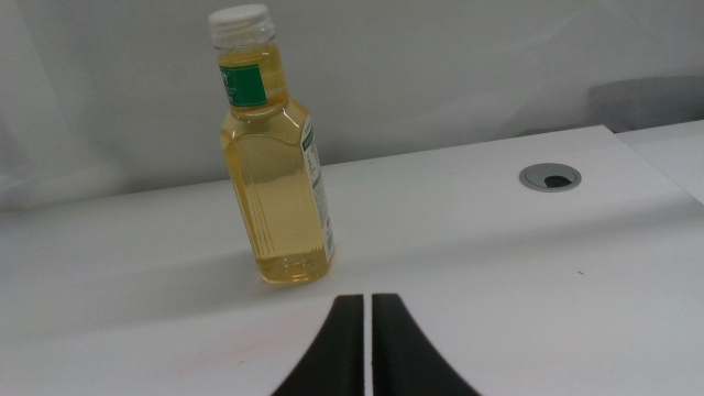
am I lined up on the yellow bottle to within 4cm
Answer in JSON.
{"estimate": false}
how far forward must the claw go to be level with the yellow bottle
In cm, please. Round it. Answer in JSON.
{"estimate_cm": 22}
